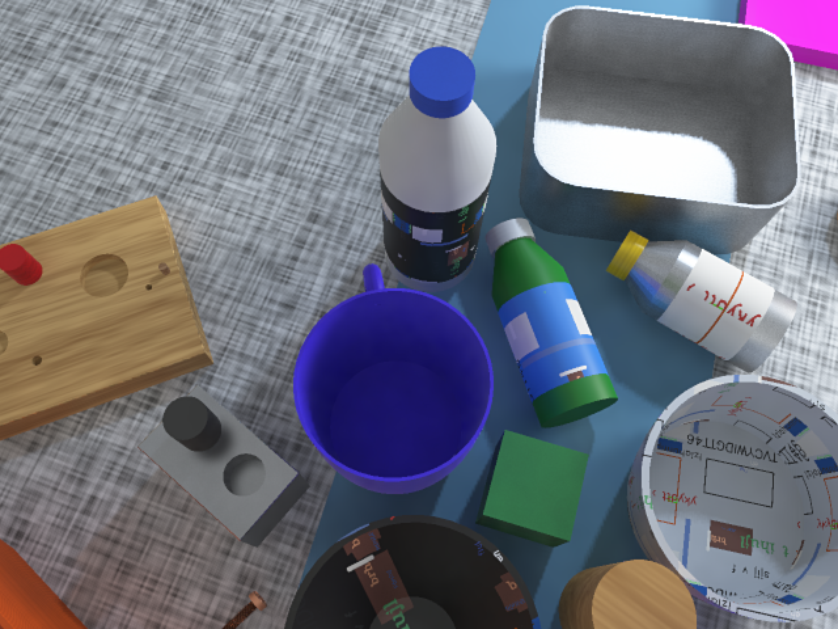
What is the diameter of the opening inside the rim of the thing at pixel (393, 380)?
9.5cm
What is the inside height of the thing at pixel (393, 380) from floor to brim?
9.5cm
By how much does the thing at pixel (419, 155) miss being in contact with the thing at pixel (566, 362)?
0.4cm
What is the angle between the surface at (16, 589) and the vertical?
0°
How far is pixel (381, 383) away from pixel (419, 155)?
15.9cm
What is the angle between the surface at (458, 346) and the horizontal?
87°
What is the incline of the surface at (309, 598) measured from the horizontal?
46°
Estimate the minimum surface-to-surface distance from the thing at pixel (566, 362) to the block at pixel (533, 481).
1.5cm
